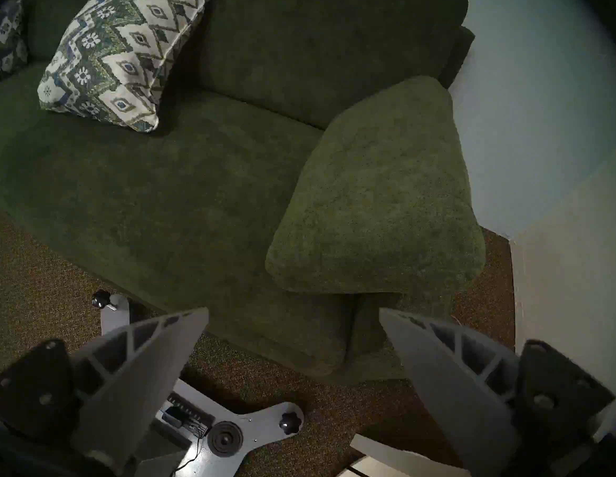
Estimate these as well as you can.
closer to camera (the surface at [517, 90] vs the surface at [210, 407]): the surface at [210, 407]
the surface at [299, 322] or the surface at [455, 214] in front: the surface at [455, 214]
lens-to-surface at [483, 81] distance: 838 millimeters
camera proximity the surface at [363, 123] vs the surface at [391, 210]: the surface at [391, 210]
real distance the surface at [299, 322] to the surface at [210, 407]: 505 millimeters
